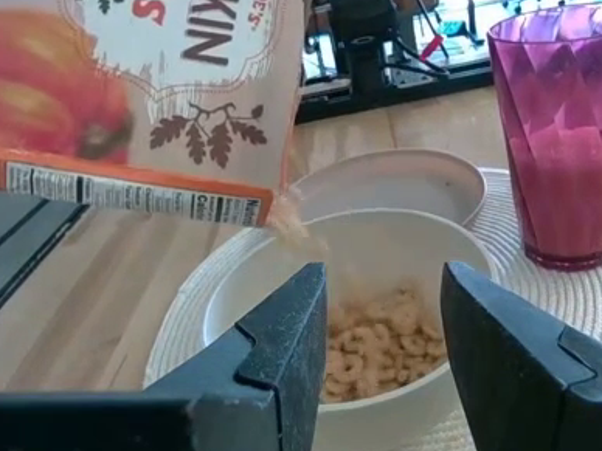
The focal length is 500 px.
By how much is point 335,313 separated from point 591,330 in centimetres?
13.7

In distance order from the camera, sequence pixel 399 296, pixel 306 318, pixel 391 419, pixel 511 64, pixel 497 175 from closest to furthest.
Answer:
pixel 306 318
pixel 391 419
pixel 511 64
pixel 399 296
pixel 497 175

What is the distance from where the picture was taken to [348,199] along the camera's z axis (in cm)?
39.3

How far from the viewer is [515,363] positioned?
72mm

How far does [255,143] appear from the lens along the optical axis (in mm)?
214

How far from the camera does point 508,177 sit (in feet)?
1.209

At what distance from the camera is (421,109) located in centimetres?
51.1

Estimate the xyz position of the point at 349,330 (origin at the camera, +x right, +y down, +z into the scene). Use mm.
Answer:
(28, 58, 282)

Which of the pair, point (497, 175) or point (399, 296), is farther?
point (497, 175)

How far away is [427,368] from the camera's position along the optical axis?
0.818ft

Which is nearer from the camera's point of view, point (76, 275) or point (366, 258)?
point (366, 258)

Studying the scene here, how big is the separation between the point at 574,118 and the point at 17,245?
0.457m

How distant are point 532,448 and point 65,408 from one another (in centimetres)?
6.1

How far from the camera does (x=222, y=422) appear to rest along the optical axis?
40 mm

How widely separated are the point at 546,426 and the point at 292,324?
0.038 m

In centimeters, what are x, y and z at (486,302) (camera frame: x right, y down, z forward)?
(3.1, 1.3, 8.4)

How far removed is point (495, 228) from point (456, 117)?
0.609 ft

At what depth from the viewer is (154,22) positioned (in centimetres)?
22.2

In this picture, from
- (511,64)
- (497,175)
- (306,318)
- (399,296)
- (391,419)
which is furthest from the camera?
(497,175)

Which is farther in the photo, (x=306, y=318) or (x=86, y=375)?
(x=86, y=375)

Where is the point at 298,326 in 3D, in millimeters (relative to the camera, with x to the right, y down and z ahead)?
(0, 15, 77)

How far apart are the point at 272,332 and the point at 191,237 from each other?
342 mm

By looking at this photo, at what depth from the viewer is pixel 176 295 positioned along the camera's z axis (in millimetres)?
351
